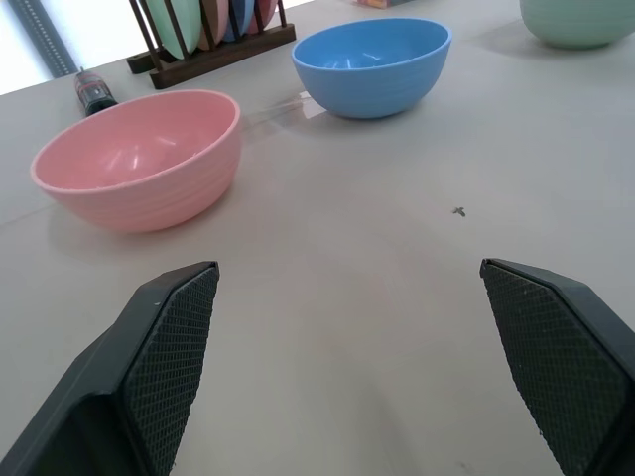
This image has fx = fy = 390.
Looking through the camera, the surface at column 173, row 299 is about 7 centimetres away.
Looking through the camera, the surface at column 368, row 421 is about 15 centimetres away.
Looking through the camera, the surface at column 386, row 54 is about 40 centimetres away.
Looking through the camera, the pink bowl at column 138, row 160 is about 33 centimetres away.
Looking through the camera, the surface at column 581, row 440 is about 7 centimetres away.
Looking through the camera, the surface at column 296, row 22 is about 66 centimetres away.
